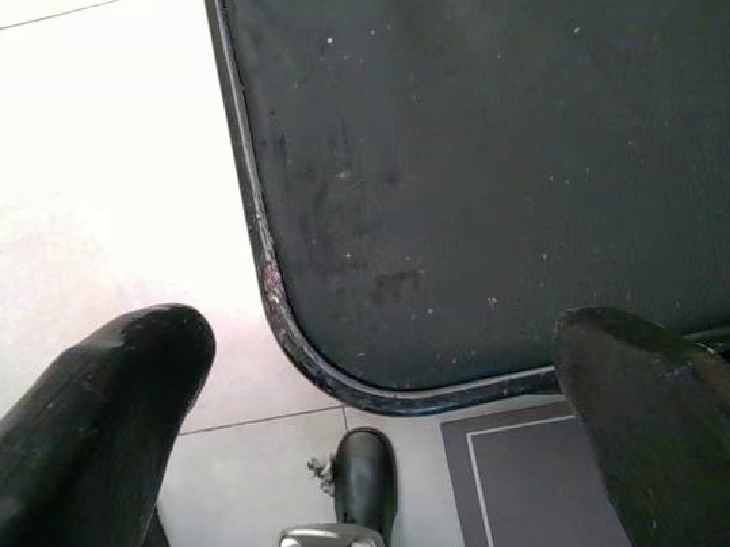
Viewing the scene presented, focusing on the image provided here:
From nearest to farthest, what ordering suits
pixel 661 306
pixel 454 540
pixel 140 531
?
pixel 140 531 → pixel 661 306 → pixel 454 540

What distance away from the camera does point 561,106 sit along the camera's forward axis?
240 mm

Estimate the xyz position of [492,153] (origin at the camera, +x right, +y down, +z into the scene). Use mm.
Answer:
(55, -52, 241)

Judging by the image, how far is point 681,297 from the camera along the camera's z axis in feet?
0.75

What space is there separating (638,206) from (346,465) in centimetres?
48.7

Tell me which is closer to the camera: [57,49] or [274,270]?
[274,270]

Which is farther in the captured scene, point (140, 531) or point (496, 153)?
point (496, 153)

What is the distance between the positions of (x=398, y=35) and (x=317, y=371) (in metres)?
0.16

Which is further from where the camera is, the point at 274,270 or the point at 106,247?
the point at 106,247

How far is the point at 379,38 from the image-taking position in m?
0.25

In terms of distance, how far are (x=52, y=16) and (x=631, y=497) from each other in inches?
33.70

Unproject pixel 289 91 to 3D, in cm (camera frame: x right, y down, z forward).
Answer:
(-3.5, -8.4, 25.1)

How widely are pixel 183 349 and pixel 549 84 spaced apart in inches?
8.21

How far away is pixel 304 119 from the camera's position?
249 millimetres

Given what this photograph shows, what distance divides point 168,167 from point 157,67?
0.13 metres

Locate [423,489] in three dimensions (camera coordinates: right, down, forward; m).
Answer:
(0.066, 0.248, 0.632)

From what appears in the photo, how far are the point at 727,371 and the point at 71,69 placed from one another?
806mm

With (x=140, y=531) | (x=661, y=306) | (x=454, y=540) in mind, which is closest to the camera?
(x=140, y=531)

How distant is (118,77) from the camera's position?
688 mm

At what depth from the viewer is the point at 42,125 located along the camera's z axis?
2.267 feet

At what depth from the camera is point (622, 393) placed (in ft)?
0.27

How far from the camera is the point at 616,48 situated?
239 millimetres

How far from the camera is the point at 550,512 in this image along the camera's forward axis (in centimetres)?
61.8
